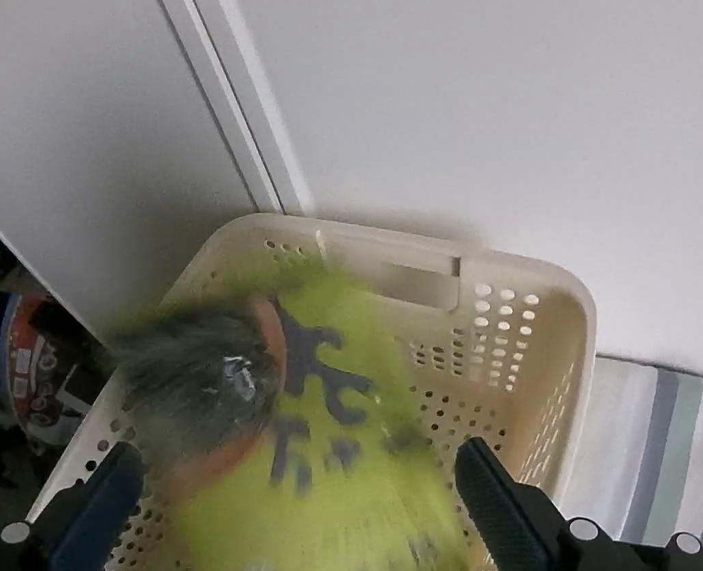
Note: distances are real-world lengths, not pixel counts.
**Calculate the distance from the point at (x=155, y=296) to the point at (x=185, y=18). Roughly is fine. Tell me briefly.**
Estimated: 288 mm.

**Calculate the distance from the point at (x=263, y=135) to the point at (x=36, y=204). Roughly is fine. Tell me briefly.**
Estimated: 278 mm.

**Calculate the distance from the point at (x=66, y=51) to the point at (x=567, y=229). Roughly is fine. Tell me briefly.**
Estimated: 285 mm.

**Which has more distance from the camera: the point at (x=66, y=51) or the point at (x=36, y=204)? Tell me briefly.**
The farther one is the point at (x=36, y=204).

